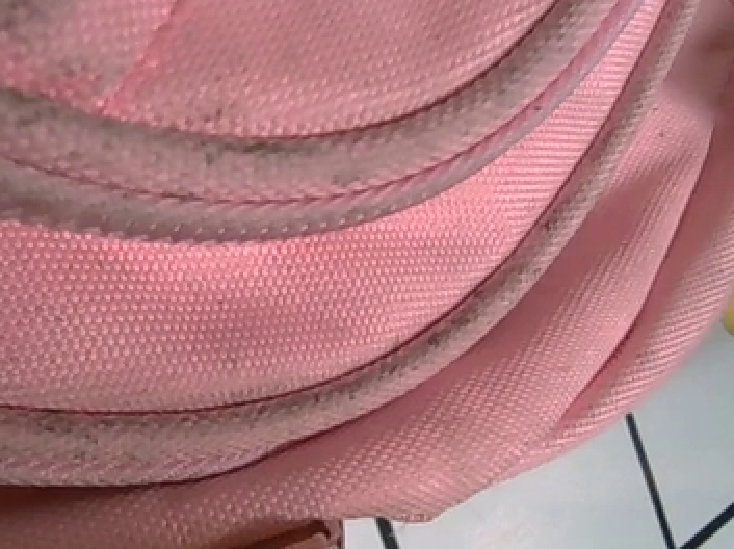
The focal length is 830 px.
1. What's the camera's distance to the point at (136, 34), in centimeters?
Looks like 5.7 cm.
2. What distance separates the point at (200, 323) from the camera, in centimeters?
Roughly 6.5 cm.
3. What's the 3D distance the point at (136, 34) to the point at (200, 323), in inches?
0.9 in
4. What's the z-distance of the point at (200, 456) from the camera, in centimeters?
Roughly 6.7 cm.
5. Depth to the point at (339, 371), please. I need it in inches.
It's 3.0 in away.
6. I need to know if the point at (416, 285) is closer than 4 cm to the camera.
no
